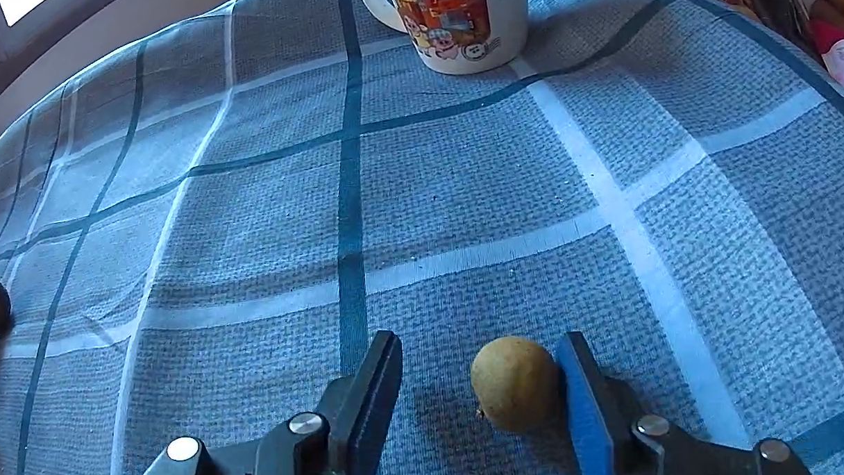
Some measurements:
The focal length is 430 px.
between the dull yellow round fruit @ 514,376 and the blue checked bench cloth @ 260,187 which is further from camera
Farther: the blue checked bench cloth
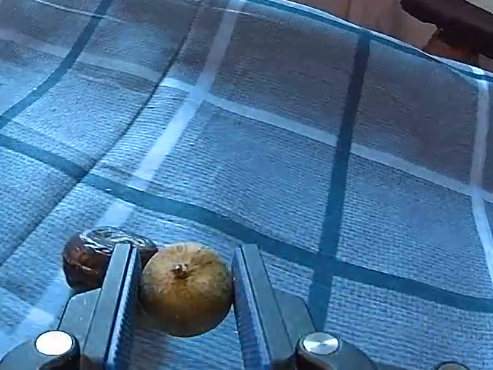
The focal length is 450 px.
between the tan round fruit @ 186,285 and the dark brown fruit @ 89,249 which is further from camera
Farther: the dark brown fruit
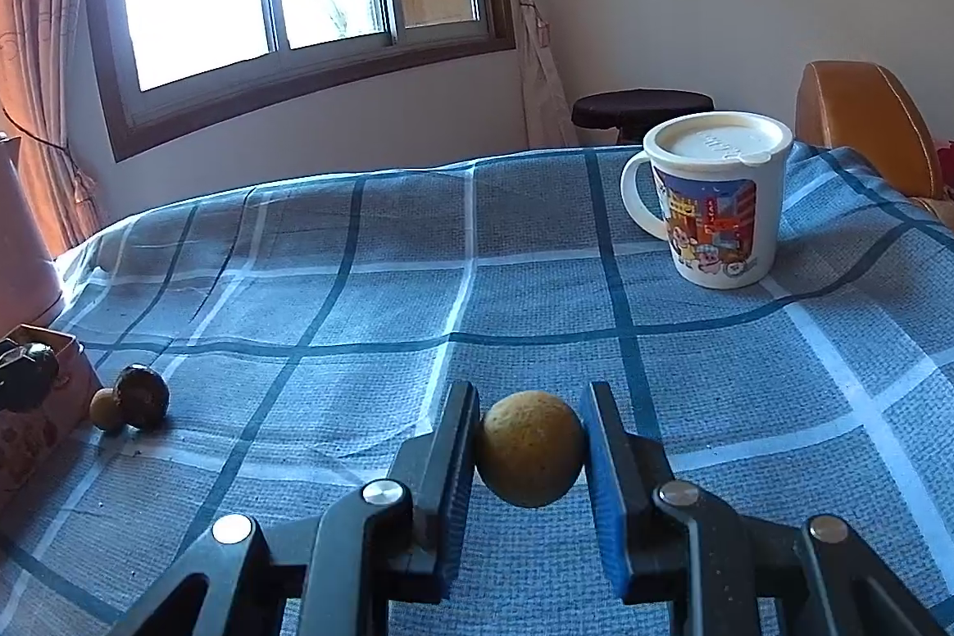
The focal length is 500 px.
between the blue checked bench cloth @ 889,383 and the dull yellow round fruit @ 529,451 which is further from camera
Farther: the blue checked bench cloth
